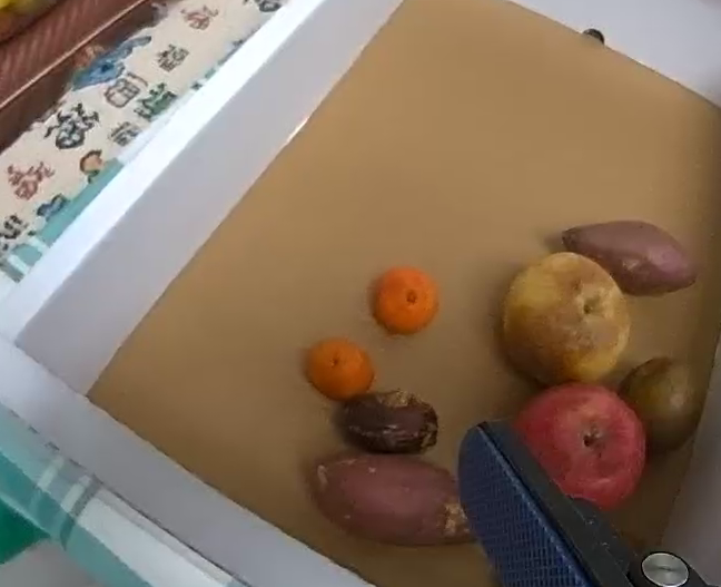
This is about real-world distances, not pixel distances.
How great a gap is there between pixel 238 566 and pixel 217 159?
193 mm

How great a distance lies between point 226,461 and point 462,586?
12.6 centimetres

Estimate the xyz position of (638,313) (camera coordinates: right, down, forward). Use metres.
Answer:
(0.165, 0.014, 0.382)

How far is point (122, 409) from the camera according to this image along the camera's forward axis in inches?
12.31

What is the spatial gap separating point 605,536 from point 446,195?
32.8 centimetres

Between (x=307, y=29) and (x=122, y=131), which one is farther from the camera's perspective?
(x=122, y=131)

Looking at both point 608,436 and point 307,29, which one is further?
point 307,29

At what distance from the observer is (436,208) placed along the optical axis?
396 millimetres

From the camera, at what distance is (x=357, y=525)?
0.282 meters

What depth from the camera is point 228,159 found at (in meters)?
0.330

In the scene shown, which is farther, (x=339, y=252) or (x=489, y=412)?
(x=339, y=252)

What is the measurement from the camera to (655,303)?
388mm

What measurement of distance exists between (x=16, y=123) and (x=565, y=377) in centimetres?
48.9

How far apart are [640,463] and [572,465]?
0.039 metres

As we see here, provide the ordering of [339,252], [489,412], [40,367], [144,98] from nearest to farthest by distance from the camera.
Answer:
[40,367] → [489,412] → [339,252] → [144,98]

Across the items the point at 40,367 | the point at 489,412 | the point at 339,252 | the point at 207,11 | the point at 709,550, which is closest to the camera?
the point at 40,367

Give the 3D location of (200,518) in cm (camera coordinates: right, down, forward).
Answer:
(-4.7, 7.1, 20.2)

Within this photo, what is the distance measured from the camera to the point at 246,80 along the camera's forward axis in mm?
303

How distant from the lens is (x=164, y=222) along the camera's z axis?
298 mm

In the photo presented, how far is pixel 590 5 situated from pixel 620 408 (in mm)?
334

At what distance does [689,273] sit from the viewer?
369mm

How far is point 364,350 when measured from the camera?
1.055ft

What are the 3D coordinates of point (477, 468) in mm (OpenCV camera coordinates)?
(21, 29, 113)
